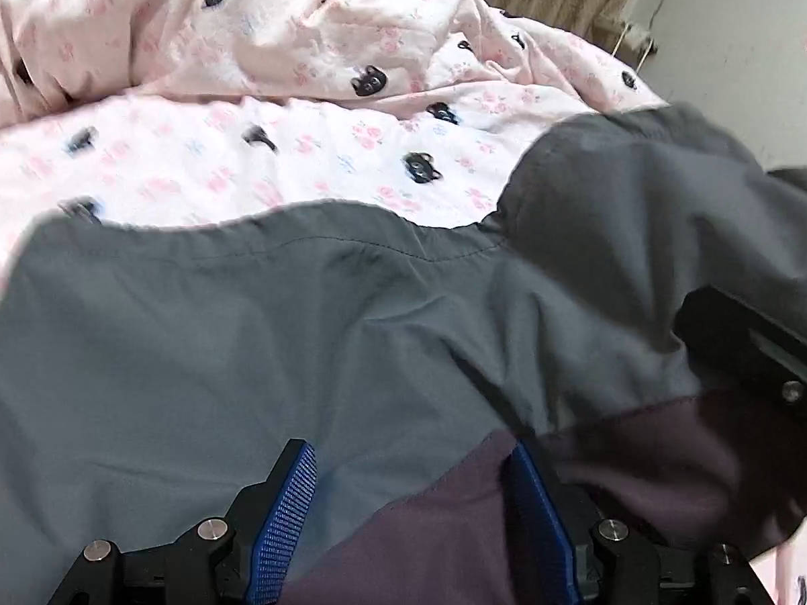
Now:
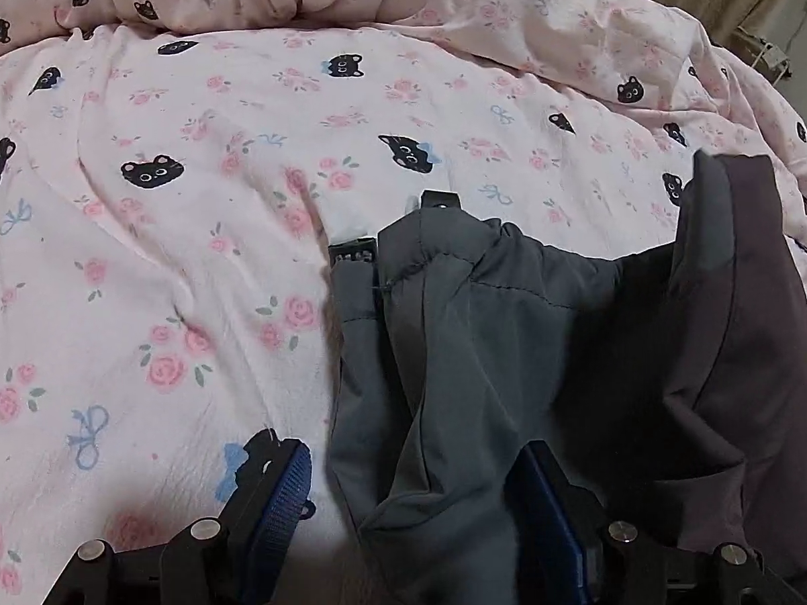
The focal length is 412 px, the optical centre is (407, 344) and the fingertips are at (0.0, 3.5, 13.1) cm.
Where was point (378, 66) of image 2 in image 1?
[104, 133]
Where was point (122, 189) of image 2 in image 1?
out of view
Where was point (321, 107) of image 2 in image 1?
[44, 187]
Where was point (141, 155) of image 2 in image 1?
out of view
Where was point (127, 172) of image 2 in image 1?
out of view
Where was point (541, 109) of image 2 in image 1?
[245, 130]
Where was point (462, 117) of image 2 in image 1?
[155, 162]
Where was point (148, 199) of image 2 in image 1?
out of view
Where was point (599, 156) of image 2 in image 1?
[302, 158]
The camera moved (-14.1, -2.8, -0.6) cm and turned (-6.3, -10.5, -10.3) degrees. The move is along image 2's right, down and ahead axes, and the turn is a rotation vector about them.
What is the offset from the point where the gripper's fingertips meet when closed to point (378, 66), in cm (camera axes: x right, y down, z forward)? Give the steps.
Match in image 1: (104, 133)
Lens distortion: too large to triangulate
Estimated depth ≈ 25.2 cm
Right of the camera ≈ -2.2 cm
Down from the camera ≈ -20.3 cm
Offset = (right, down, depth) - fingertips = (-2.2, -20.3, 25.2) - (0.0, 3.5, 13.1) = (-2.2, -23.8, 12.1) cm
If I closed now, would that point be between the fingertips? no
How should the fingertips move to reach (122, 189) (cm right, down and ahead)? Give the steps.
Match in image 1: out of view, so can't triangulate
Estimated depth ≈ 14.1 cm
Right of the camera ≈ -12.6 cm
Down from the camera ≈ -6.8 cm
Offset = (right, down, depth) - fingertips = (-12.6, -6.8, 14.1) - (0.0, 3.5, 13.1) = (-12.6, -10.3, 1.0) cm
If I closed now, would that point be between the fingertips? no
